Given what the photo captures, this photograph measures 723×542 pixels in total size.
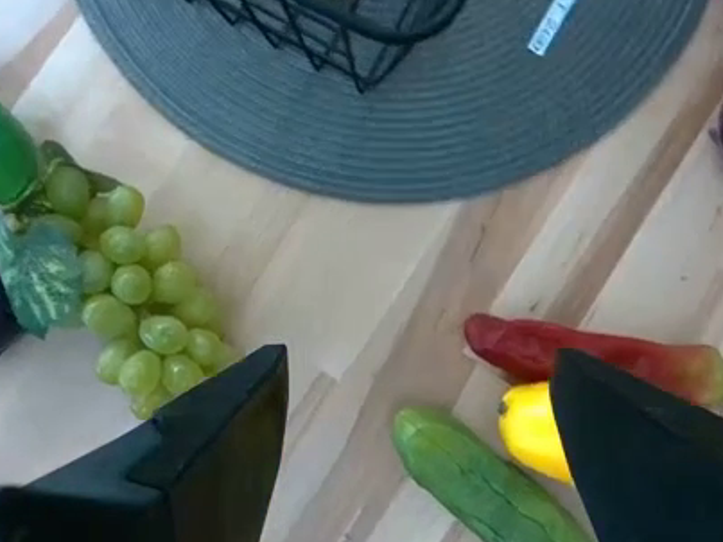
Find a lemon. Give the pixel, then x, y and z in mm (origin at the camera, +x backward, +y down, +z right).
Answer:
(530, 431), at (-262, 73, 77)

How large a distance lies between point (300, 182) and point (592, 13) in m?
0.184

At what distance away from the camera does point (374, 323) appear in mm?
303

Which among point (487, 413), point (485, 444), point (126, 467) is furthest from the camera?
point (487, 413)

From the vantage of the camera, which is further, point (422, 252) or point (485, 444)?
point (422, 252)

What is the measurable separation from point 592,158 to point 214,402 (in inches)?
11.07

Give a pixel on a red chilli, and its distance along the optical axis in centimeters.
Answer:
(641, 358), 27.0 centimeters

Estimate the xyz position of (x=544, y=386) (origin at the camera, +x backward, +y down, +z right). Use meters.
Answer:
(-0.272, 0.055, 0.087)

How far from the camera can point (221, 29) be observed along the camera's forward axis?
1.017 feet

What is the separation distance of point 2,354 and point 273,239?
150 mm

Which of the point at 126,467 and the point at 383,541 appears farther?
the point at 383,541

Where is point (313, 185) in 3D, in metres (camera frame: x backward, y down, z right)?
(-0.306, -0.045, -0.025)

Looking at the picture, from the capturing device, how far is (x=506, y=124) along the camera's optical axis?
1.010 feet

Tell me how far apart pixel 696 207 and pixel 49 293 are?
32.1 centimetres

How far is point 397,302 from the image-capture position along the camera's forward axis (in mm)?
304

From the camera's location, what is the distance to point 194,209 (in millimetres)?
306

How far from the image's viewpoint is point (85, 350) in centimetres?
30.2

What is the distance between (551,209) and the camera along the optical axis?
30.7cm

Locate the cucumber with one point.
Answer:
[492, 503]

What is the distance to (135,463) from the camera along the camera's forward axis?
63 mm
